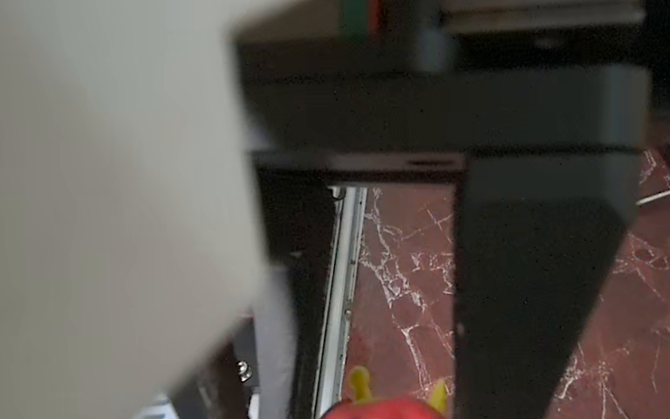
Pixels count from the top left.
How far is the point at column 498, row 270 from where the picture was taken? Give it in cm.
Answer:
7.0
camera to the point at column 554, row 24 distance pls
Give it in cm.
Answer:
7.2
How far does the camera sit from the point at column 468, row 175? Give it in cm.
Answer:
6.9
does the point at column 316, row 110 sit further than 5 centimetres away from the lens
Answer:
Yes.
